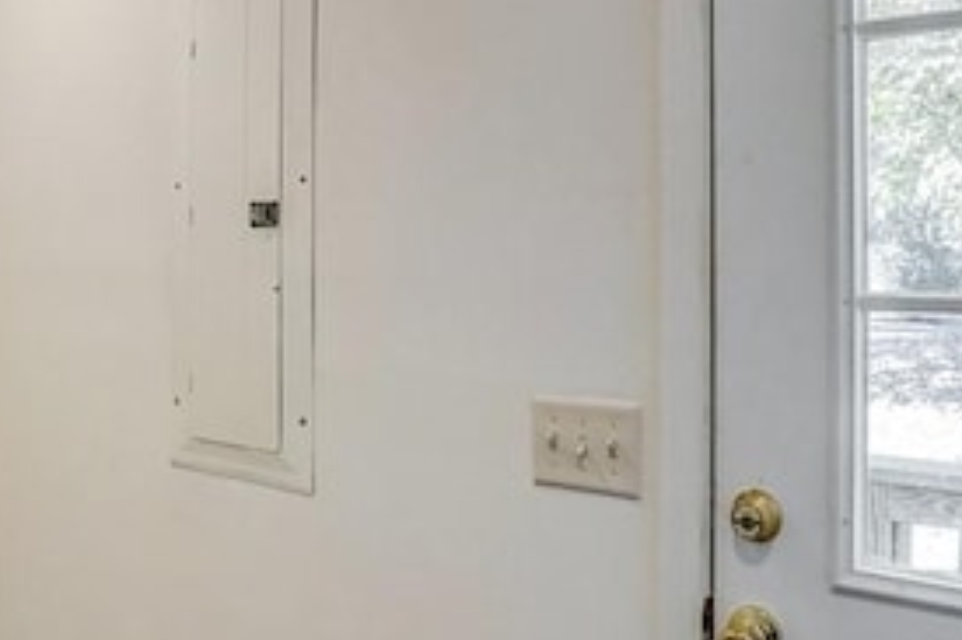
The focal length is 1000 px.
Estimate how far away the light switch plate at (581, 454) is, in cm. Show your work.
Opposite edges: (531, 448), (644, 448)
Real size ≈ 15.1 cm
Size in pixels = 644 − 531 = 113 px
Depth = focal length × real size ÷ size in pixels = 1000 × 15.1 ÷ 113 = 133.6 cm
